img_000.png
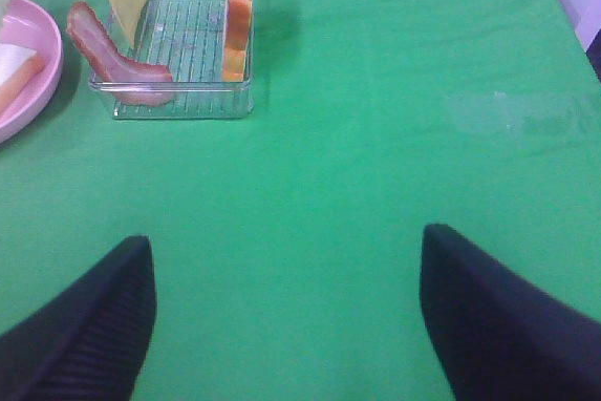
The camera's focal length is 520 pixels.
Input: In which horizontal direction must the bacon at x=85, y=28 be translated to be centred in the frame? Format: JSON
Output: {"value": "right"}
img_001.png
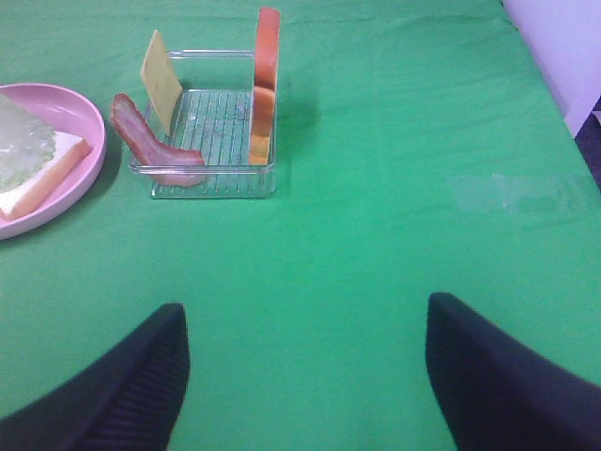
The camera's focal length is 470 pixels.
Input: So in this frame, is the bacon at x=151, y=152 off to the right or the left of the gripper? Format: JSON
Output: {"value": "left"}
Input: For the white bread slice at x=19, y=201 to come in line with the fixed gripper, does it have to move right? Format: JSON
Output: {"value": true}
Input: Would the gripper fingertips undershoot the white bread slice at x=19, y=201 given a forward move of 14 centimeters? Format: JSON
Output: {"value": true}
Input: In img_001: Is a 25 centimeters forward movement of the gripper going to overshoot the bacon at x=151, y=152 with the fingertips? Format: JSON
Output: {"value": false}
